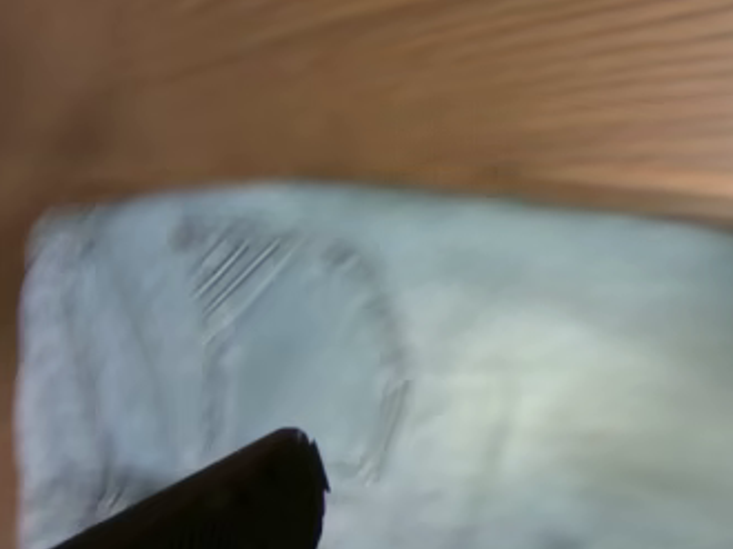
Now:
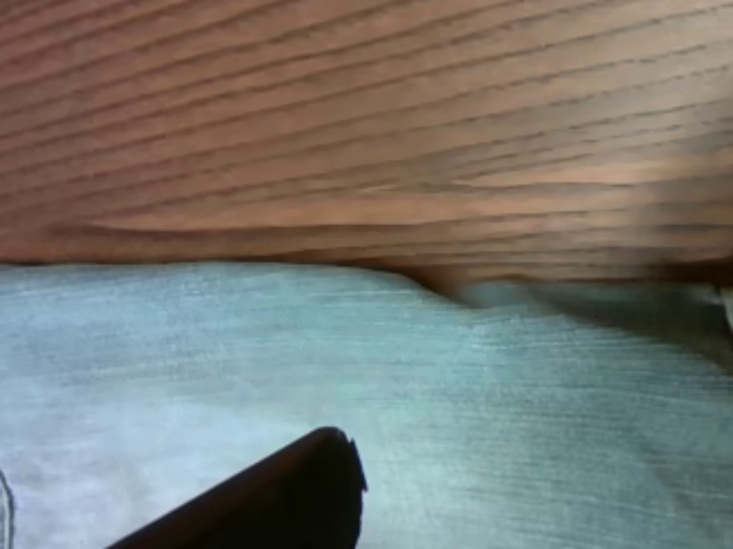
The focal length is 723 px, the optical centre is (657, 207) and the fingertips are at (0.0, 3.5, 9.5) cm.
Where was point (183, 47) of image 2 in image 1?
[623, 38]
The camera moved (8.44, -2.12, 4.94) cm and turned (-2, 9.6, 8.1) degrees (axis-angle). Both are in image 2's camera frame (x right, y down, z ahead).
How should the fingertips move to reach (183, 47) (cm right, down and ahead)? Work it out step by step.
In image 1: (623, 38)
Lens distortion: small
Corrected for the turn = (623, 38) rotated by (2, -9.6, -8.1) degrees = (473, 22)
Shift in x = 473 - 183 = 290 px
Pixels from centre = 473 - 657 = -184 px
Depth = (focal length * move right - pixels from centre * move ahead) / shift = (723 * 8.44 - (-184) * 4.94) / 290 = (6102.12 - (-908.96)) / 290 = 7011.08 / 290 = 24.2 cm
Right of the camera: about -16.1 cm
Down from the camera: about -5.4 cm
Offset = (right, down, depth) - fingertips = (-16.1, -5.4, 24.2) - (0.0, 3.5, 9.5) = (-16.1, -8.9, 14.7) cm
Is that point where the fingertips would close? no
